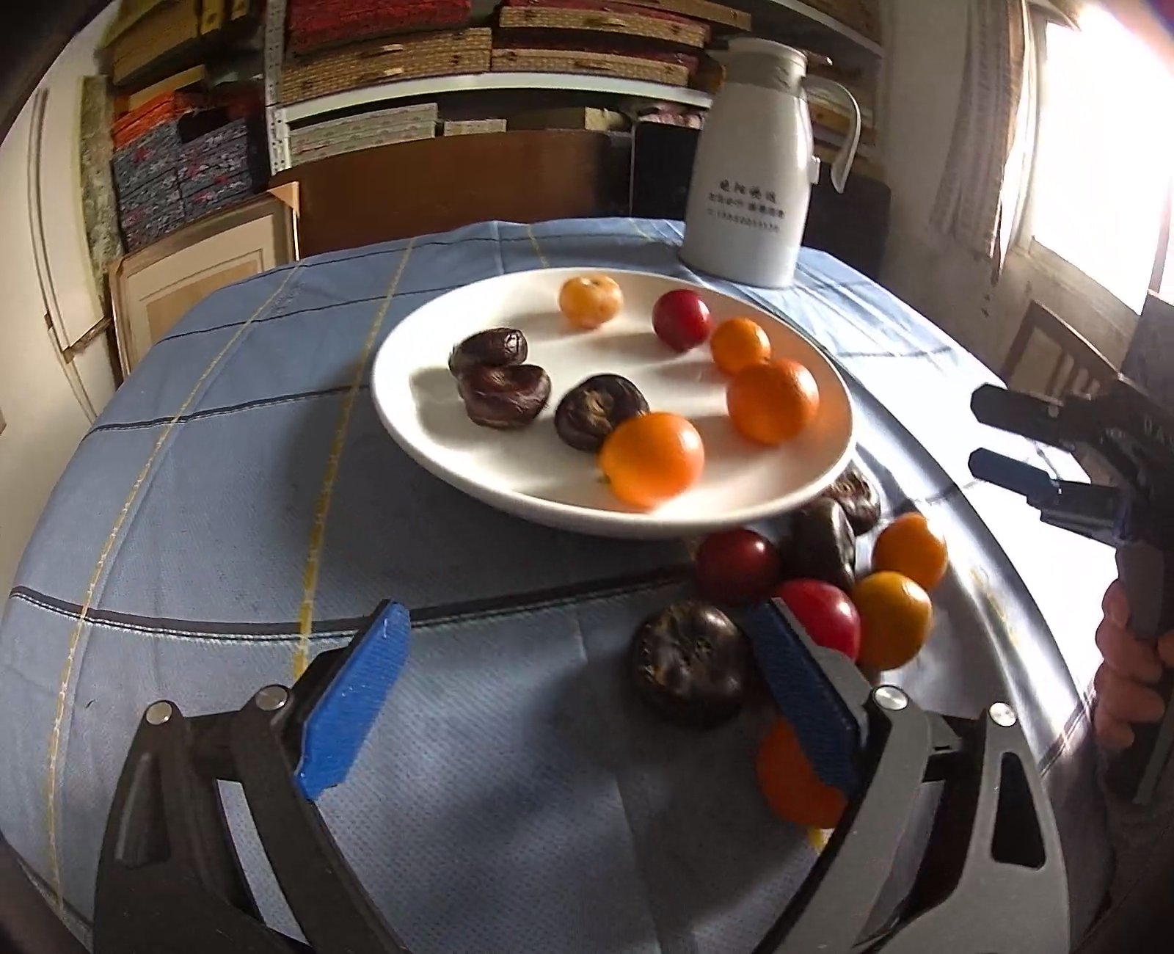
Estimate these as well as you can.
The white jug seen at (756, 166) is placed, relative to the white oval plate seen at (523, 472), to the right in this shot.
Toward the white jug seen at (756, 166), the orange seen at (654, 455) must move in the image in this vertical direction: up.
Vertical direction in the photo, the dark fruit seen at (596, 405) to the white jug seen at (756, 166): up.
